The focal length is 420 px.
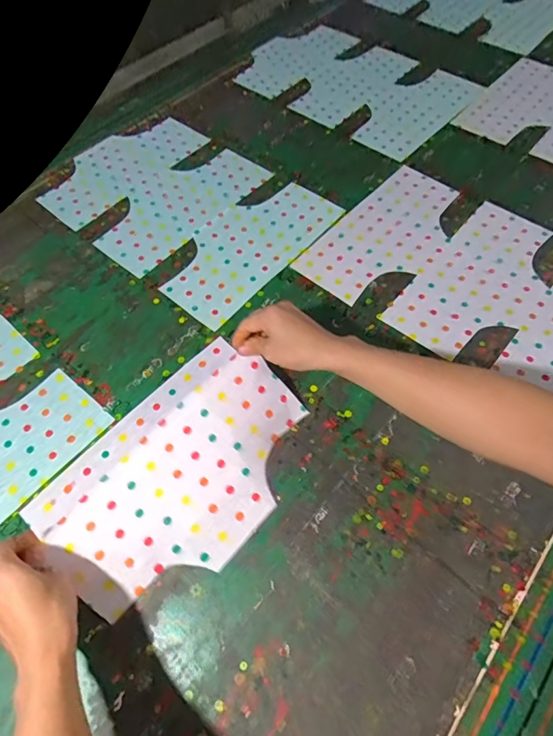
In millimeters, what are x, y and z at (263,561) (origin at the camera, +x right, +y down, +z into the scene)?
(-14, 214, 467)

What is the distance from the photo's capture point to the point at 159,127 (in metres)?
0.866

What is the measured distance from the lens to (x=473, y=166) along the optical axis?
0.752m

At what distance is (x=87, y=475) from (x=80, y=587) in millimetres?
128

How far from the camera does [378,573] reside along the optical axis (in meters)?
0.460

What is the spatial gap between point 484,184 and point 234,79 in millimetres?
597

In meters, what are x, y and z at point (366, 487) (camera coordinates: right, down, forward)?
(0.108, 0.143, 0.504)

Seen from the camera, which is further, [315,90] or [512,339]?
[315,90]

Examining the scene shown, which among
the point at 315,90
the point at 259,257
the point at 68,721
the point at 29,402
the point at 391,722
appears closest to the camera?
the point at 68,721

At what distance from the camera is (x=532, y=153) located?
2.595 ft

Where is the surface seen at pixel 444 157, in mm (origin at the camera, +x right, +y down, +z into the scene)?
(310, -390, 780)

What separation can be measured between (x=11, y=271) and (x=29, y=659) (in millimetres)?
575

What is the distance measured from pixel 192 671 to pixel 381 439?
1.062 feet

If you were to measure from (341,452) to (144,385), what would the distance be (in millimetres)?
280

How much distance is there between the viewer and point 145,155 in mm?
823

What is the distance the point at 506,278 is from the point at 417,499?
1.262 ft

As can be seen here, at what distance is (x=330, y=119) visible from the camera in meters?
0.868

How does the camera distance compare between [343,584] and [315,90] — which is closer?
[343,584]

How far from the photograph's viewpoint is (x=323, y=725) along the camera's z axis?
0.398m

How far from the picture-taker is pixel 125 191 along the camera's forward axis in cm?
77.5

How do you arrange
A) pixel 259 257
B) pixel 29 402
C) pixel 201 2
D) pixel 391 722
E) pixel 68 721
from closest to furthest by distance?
pixel 68 721
pixel 391 722
pixel 29 402
pixel 259 257
pixel 201 2

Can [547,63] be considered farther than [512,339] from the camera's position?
Yes

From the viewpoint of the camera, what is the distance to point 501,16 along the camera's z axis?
1.130m
